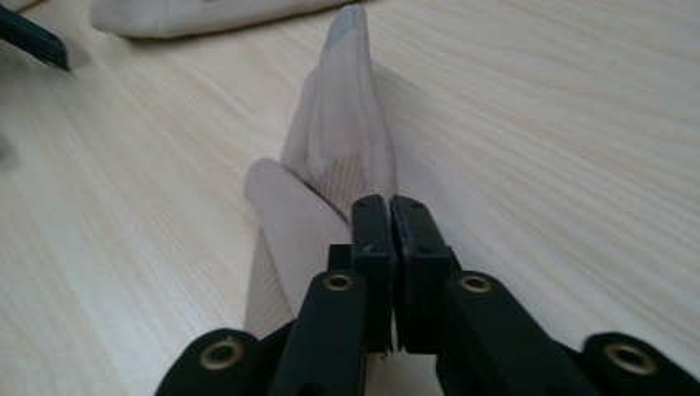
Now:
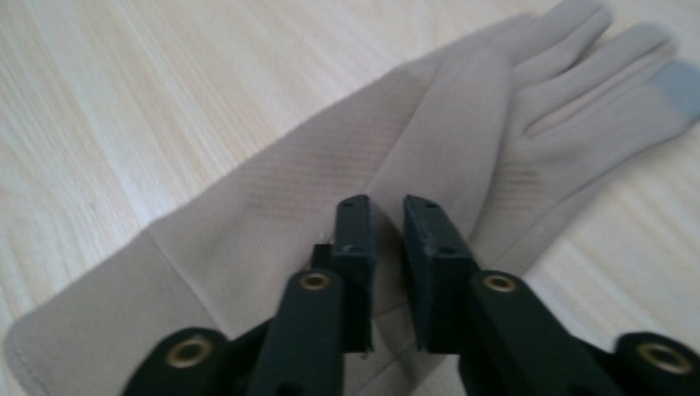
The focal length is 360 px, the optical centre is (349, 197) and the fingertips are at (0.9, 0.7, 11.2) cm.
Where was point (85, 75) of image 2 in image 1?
[61, 232]
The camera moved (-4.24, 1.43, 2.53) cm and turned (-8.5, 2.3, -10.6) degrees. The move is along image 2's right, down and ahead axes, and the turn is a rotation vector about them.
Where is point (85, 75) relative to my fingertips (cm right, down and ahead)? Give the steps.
In image 1: (61, 232)
Lens distortion: small
Without the rotation = (61, 232) rotated by (8.5, -2.3, 10.6) degrees = (38, 122)
Parallax in x = 38 − 85 = -47 px
Pixels from centre = 38 − 349 = -311 px
Depth = (focal length × move right − pixels from centre × move ahead) ÷ parallax = (360 × (-4.24) − (-311) × 2.53) ÷ (-47) = (-1526.4 − (-786.83)) ÷ (-47) = -739.57 ÷ (-47) = 15.7 cm
Right of the camera = (x − centre x) × depth ÷ focal length = (85 − 349) × 15.7 ÷ 360 = -11.5 cm
Down from the camera = (y − centre y) × depth ÷ focal length = (75 − 197) × 15.7 ÷ 360 = -5.3 cm
Offset = (right, down, depth) − fingertips = (-11.5, -5.3, 15.7) − (0.9, 0.7, 11.2) = (-12.4, -6.0, 4.5) cm
Would the fingertips close on that exact spot? no
